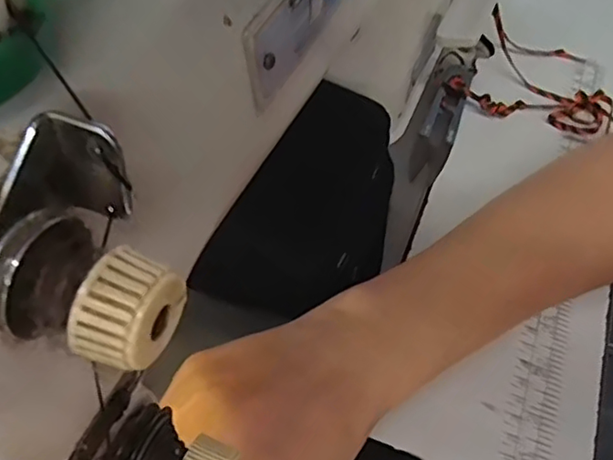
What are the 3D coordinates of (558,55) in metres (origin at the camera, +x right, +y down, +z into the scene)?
(0.182, -0.126, 0.436)

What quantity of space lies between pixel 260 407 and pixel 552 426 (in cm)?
15.1

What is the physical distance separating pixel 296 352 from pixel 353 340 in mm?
24

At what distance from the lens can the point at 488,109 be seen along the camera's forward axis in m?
0.40

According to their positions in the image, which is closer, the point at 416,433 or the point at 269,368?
the point at 269,368

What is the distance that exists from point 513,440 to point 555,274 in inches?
3.13

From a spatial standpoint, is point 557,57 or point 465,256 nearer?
point 465,256

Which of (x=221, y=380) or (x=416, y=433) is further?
(x=416, y=433)

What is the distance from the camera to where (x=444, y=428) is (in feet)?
0.92

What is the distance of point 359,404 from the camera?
0.24m

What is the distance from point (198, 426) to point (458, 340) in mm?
116

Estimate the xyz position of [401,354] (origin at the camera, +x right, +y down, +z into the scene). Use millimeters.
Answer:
(40, 52, 253)

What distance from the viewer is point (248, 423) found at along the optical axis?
0.693 ft

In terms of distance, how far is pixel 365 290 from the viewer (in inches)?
10.42

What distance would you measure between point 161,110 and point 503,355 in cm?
24.6

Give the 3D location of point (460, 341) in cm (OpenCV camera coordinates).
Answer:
(6.6, 4.8, 26.2)

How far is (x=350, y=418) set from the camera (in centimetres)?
23.7

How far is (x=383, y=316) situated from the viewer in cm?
25.6

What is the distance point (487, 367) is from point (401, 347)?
70 millimetres

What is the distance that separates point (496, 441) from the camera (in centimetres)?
27.9

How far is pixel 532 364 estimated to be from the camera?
0.30 metres

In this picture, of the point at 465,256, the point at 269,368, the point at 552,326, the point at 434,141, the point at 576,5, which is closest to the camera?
the point at 269,368

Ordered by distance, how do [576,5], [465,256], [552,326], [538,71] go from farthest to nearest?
[576,5], [538,71], [552,326], [465,256]
